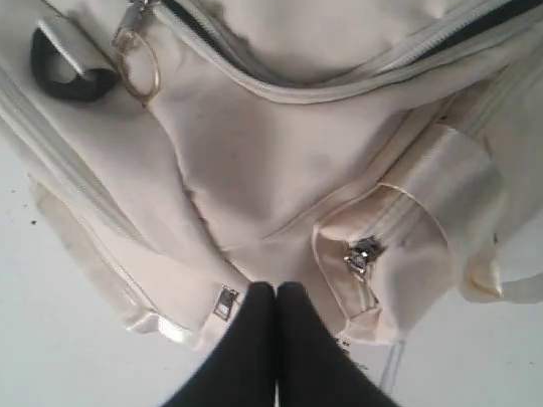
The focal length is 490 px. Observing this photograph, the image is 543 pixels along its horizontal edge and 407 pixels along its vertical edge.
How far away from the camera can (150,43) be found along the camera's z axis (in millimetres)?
217

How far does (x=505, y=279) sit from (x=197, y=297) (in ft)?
0.628

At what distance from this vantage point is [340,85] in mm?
176

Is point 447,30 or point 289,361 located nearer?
point 289,361

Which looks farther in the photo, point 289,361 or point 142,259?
point 142,259

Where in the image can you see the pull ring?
[138,63]

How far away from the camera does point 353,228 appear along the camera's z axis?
0.600ft

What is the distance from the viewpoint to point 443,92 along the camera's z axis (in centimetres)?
18.2

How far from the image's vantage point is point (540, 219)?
12.61 inches

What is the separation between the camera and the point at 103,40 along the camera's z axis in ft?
0.770

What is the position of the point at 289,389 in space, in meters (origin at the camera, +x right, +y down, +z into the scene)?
(0.003, 0.030, 0.080)

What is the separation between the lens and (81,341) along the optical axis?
14.18 inches

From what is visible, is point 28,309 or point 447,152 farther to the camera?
point 28,309

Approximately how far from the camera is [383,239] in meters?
0.181

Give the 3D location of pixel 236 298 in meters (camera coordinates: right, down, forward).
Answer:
(-0.019, 0.053, 0.277)

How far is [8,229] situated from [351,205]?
12.73 inches

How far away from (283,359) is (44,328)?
330mm

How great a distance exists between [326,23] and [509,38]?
0.069m
